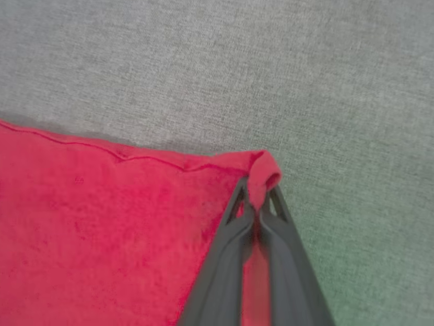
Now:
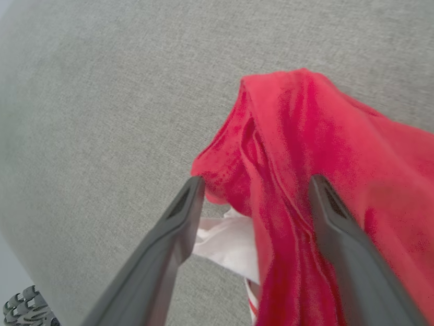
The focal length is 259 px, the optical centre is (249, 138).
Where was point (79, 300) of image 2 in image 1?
out of view
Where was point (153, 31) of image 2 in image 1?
out of view
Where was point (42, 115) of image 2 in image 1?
out of view
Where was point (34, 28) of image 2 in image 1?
out of view
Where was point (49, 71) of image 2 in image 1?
out of view
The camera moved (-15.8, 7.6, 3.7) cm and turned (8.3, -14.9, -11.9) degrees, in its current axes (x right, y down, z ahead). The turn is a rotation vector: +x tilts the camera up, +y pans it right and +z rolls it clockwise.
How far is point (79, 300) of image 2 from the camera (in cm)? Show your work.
Match in image 1: out of view, so can't triangulate
Depth by eye ≈ 19.7 cm
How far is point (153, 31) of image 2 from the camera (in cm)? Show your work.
Match in image 1: out of view, so can't triangulate
Depth by eye ≈ 23.2 cm
